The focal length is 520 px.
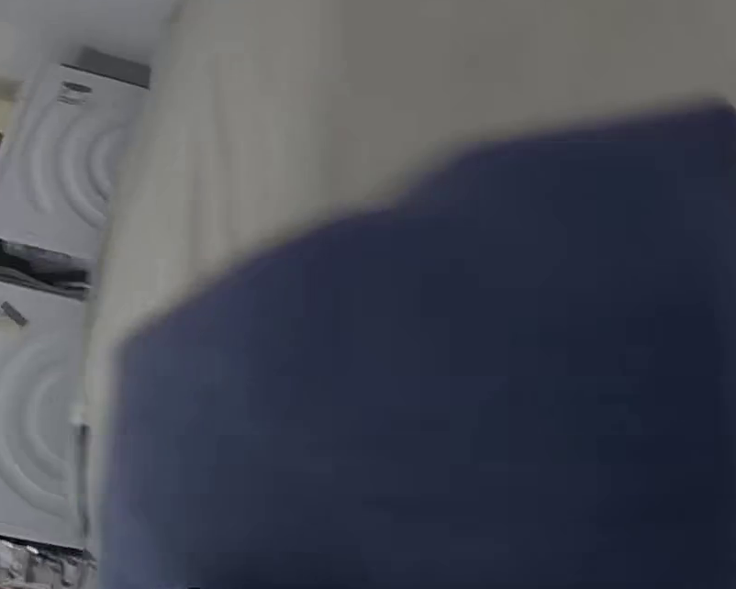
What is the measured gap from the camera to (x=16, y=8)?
3.594 ft

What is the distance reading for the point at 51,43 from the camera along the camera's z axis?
1.251m

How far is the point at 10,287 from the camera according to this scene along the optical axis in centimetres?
95.5

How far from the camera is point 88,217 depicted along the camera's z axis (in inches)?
43.22

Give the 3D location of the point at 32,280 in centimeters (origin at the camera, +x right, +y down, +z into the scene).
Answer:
(-76.5, -5.4, 103.3)

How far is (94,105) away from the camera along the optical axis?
1.196 meters

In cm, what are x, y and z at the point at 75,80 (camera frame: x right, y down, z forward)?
(-73.1, -61.5, 118.9)

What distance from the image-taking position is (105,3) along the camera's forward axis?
1.145 metres

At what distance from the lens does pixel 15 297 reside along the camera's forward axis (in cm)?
95.5

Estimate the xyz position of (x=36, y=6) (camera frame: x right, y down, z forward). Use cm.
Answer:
(-81.6, -84.5, 110.5)

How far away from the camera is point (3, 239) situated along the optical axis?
3.169ft

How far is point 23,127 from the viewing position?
1067 mm
